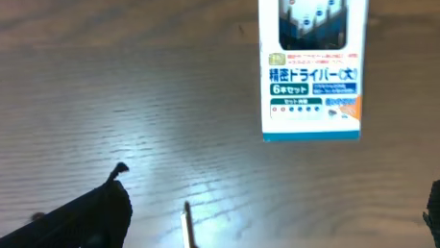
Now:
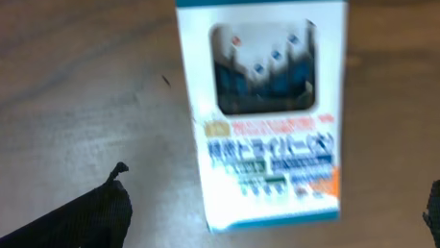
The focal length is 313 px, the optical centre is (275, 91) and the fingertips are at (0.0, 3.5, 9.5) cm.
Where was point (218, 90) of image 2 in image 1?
[280, 31]
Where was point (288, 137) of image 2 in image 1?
[326, 69]
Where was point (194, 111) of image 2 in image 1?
[262, 46]
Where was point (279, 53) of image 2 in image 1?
[321, 11]
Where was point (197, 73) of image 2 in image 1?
[266, 19]
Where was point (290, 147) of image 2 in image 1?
[327, 76]
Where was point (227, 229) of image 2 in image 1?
[277, 138]
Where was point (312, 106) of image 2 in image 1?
[343, 46]
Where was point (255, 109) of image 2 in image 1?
[303, 47]
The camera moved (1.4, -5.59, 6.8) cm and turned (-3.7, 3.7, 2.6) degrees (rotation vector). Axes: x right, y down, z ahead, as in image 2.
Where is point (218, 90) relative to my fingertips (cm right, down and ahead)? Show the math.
Same point in image 1: (280, 31)
Lens distortion: small
Without the rotation = (280, 31) rotated by (3.7, -3.7, -2.6) degrees = (256, 10)
Shift in y = 10 - 90 = -80 px
Pixels from centre = 10 - 91 = -81 px
Depth = (focal length * move down - pixels from centre * move ahead) / shift = (313 * (-5.59) - (-81) * 6.8) / (-80) = (-1749.67 - (-550.8)) / (-80) = -1198.87 / (-80) = 15.0 cm
Right of the camera = (x - centre x) * depth / focal length = (218 - 275) * 15.0 / 313 = -2.7 cm
Down from the camera = (y - centre y) * depth / focal length = (90 - 91) * 15.0 / 313 = 0.0 cm
From the fingertips = (right, down, depth) - fingertips = (-2.7, 0.0, 15.0) - (0.0, 3.5, 9.5) = (-2.7, -3.5, 5.5) cm
Between the fingers? no
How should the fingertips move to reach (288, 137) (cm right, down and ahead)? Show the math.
Same point in image 1: (326, 69)
Lens distortion: small
Without the rotation = (326, 69) rotated by (3.7, -3.7, -2.6) degrees = (304, 47)
Shift in y = 47 - 137 = -90 px
Pixels from centre = 47 - 91 = -44 px
Depth = (focal length * move down - pixels from centre * move ahead) / shift = (313 * (-5.59) - (-44) * 6.8) / (-90) = (-1749.67 - (-299.2)) / (-90) = -1450.47 / (-90) = 16.1 cm
Right of the camera = (x - centre x) * depth / focal length = (288 - 275) * 16.1 / 313 = 0.7 cm
Down from the camera = (y - centre y) * depth / focal length = (137 - 91) * 16.1 / 313 = 2.4 cm
From the fingertips = (right, down, depth) - fingertips = (0.7, 2.4, 16.1) - (0.0, 3.5, 9.5) = (0.7, -1.1, 6.6) cm
Between the fingers? no
